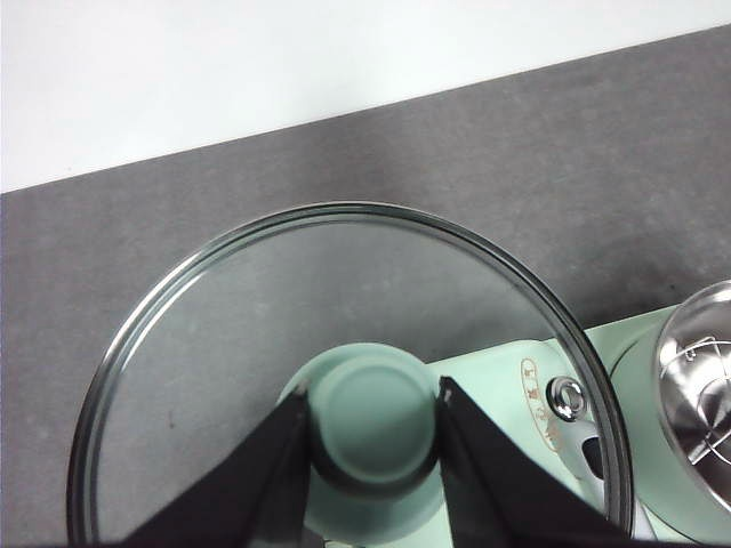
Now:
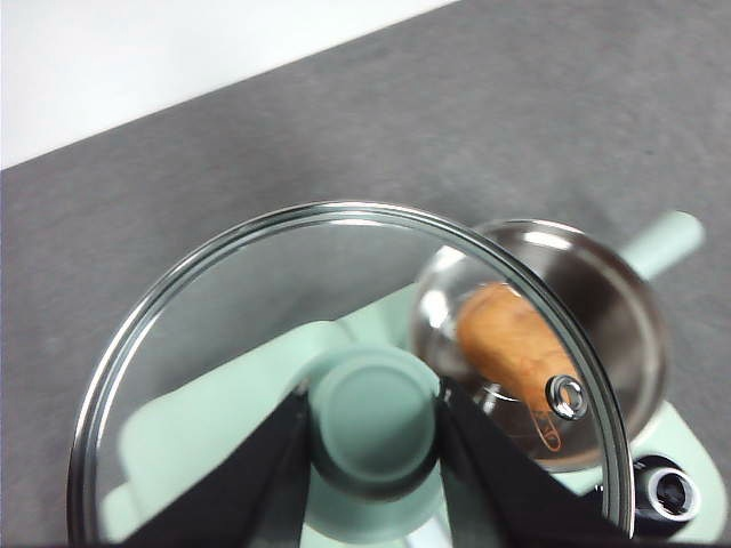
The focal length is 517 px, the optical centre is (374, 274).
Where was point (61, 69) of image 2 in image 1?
[303, 59]
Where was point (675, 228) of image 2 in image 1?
out of view
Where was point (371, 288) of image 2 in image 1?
hidden
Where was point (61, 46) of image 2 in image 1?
[311, 38]
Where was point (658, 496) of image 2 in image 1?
out of view
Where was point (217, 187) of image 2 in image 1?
[415, 190]
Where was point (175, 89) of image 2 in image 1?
[388, 91]
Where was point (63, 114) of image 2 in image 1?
[289, 101]
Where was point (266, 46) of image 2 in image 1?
[481, 60]
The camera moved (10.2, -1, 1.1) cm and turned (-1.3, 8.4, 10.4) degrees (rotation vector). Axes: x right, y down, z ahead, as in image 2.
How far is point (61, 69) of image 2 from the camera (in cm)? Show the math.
Same point in image 1: (303, 59)
Lens distortion: small
Without the rotation = (303, 59) rotated by (1.3, -8.4, -10.4) degrees = (182, 61)
Disparity in x = 182 - 61 = 121 px
Pixels from centre = 182 - 374 = -192 px
Depth = (focal length × move right - pixels from centre × move ahead) / disparity = (517 × 10.2 - (-192) × 1.1) / 121 = (5273.4 - (-211.2)) / 121 = 5484.6 / 121 = 45.3 cm
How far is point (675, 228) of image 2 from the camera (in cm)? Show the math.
Same point in image 1: out of view, so can't triangulate
Depth by eye ≈ 37.0 cm
